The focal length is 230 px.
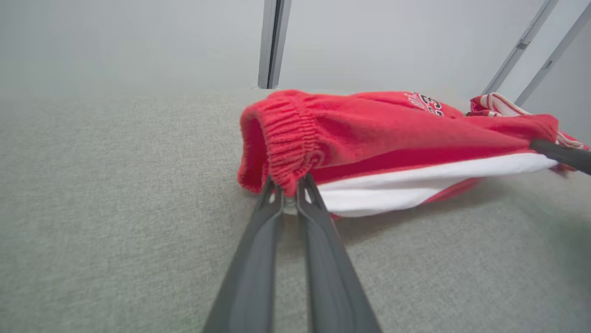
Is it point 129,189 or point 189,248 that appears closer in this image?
point 189,248

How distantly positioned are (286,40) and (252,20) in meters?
0.105

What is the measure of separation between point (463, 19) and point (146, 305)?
1083 millimetres

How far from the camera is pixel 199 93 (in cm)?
33.2

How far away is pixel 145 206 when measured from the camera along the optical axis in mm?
159

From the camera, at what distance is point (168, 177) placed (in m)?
0.183

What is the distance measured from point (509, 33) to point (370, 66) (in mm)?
656

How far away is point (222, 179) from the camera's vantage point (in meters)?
0.190

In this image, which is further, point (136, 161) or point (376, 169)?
point (136, 161)

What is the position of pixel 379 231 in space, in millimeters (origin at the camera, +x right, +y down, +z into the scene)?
(66, 58, 179)

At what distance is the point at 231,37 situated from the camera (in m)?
0.557

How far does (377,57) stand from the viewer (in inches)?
29.44

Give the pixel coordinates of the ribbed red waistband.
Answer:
(288, 143)

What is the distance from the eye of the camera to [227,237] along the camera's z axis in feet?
0.504

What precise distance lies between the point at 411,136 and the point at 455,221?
123mm

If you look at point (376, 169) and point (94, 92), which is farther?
point (94, 92)

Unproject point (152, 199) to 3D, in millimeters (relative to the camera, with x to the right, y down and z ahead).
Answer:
(-105, 30, 165)

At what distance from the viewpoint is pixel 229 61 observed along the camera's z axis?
593mm
